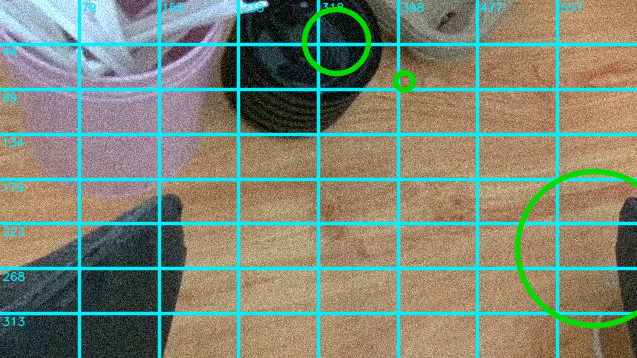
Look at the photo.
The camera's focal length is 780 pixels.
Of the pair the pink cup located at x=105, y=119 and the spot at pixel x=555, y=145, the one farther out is the spot at pixel x=555, y=145.
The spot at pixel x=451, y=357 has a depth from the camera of 496 mm.
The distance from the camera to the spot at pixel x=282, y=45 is 477 mm.
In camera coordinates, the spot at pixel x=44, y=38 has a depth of 359 mm.
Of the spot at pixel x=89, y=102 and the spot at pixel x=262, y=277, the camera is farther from the spot at pixel x=262, y=277.
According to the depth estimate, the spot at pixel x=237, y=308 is 480 mm from the camera.
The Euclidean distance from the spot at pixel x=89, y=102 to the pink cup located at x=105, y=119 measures 19 mm.
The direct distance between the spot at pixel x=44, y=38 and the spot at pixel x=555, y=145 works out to 367 mm.
